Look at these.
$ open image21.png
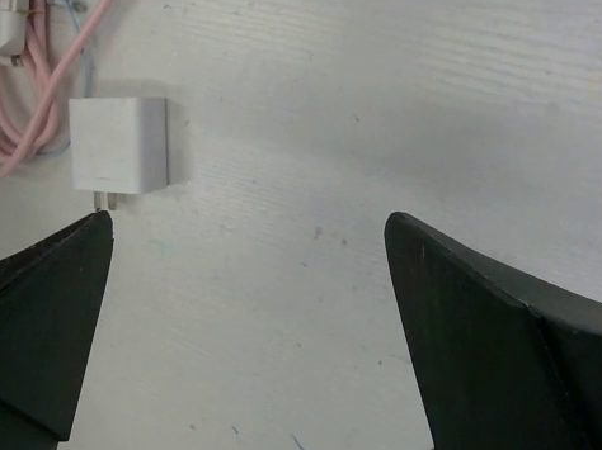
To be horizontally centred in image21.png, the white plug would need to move right.
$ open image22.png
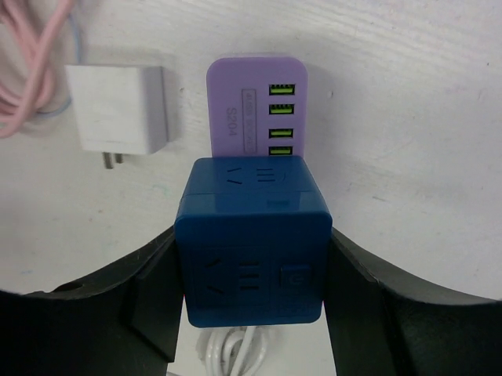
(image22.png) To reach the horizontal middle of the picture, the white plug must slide right.
